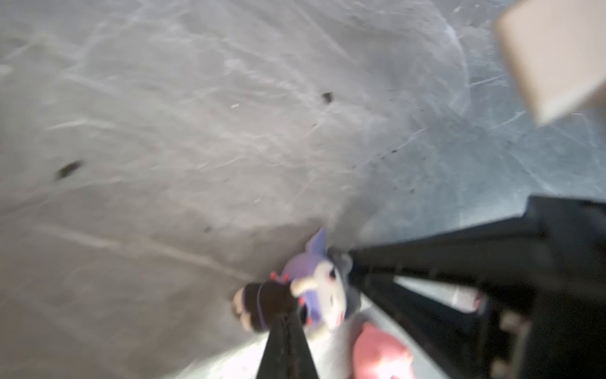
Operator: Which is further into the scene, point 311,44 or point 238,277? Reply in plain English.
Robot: Between point 238,277 and point 311,44, the one that lies farther from the camera is point 311,44.
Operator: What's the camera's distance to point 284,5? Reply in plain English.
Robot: The image puts point 284,5 at a depth of 0.152 meters.
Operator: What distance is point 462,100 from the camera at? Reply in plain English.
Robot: The distance between the lens and point 462,100 is 0.206 meters.
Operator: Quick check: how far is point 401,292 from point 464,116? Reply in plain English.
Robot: Going straight from point 401,292 to point 464,116 covers 0.156 meters.
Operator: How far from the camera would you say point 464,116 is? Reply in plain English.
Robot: Point 464,116 lies at roughly 0.205 meters from the camera.
